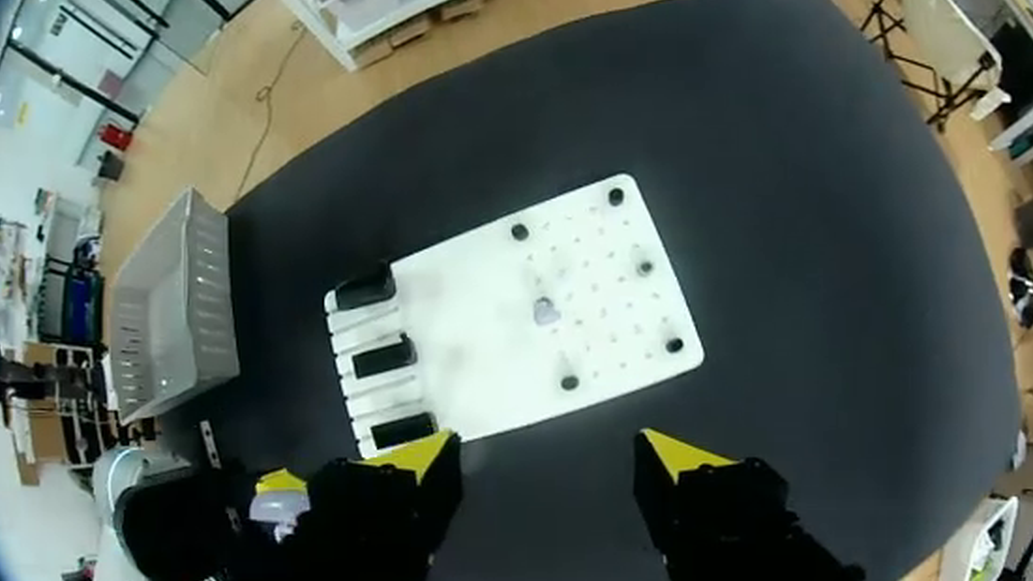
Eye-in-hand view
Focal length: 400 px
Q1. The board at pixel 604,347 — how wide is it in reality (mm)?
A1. Approximately 160 mm.

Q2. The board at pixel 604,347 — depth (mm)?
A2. The board at pixel 604,347 sits about 287 mm away.

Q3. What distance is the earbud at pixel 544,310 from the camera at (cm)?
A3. The earbud at pixel 544,310 sits about 26.8 cm away.

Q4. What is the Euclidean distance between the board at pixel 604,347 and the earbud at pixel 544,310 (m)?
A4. Somewhere around 0.054 m.

